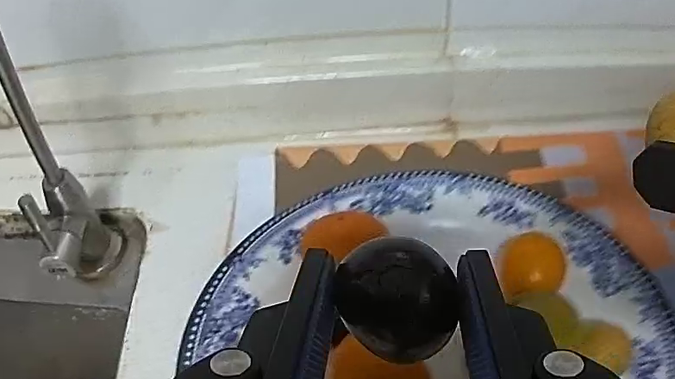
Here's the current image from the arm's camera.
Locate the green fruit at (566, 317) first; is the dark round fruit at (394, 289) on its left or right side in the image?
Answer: left
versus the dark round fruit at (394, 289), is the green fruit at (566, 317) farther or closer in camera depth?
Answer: farther
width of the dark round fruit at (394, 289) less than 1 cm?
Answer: nope
